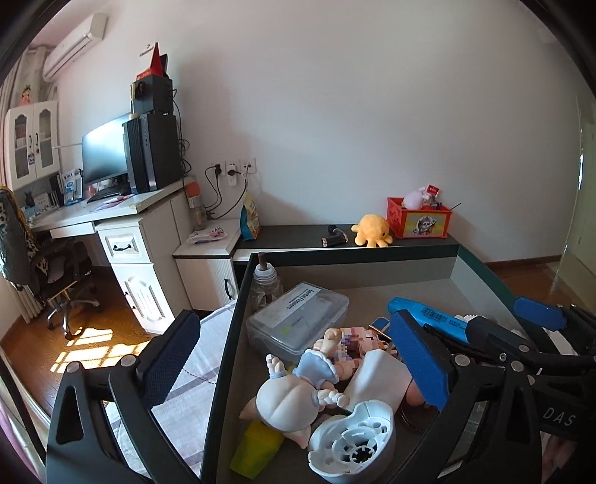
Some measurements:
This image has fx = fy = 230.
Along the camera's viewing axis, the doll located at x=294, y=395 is 111 mm out.
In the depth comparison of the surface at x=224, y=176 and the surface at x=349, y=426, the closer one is the surface at x=349, y=426.
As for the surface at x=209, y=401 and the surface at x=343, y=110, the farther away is the surface at x=343, y=110.
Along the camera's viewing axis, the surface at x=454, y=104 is 928 mm out.
